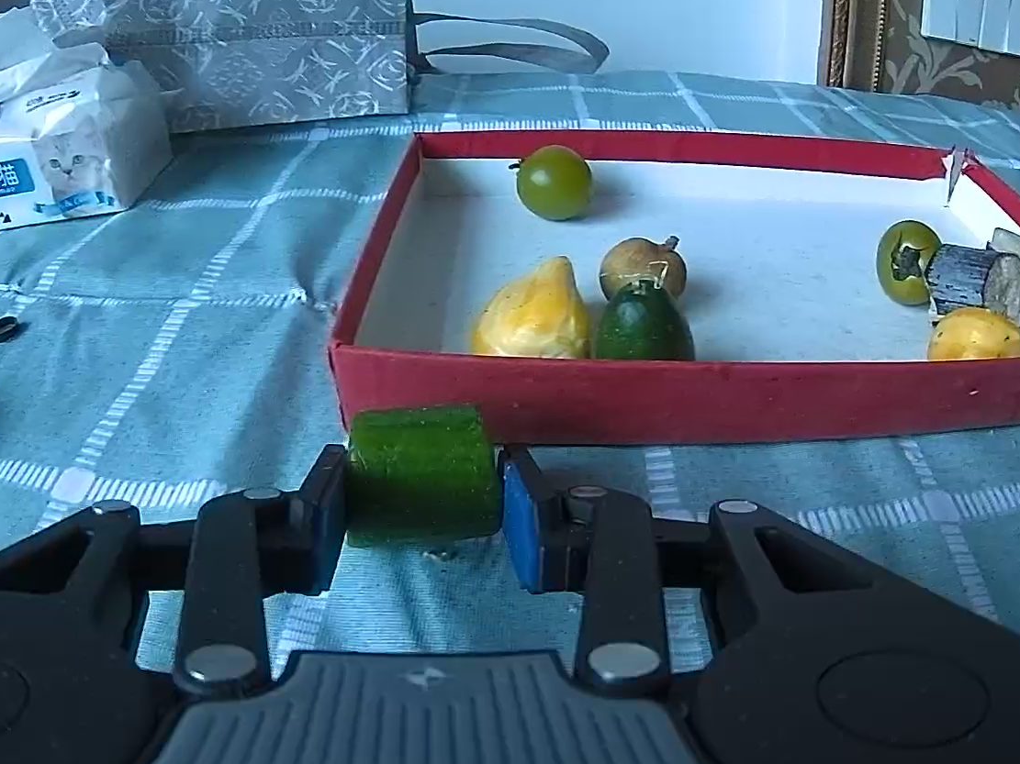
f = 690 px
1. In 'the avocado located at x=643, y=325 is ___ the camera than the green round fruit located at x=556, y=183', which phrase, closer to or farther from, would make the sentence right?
closer to
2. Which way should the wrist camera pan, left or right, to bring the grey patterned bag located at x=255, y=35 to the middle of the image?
left
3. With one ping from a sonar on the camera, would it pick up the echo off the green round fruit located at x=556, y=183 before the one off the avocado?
no
